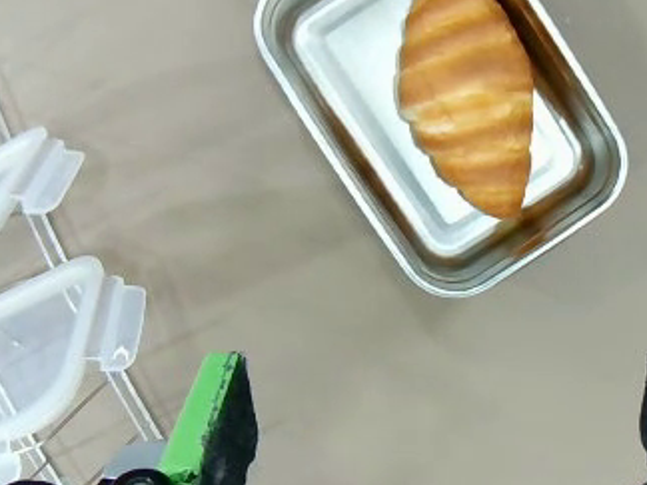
Compare the depth of the spot at pixel (x=392, y=354) and the croissant. Which is farther? Answer in JSON. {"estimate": "spot at pixel (x=392, y=354)"}
what is distance of the tub at (x=270, y=24) to the camera
Answer in cm. Answer in JSON. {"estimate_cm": 36.2}
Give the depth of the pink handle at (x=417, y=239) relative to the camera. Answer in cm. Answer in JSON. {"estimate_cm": null}
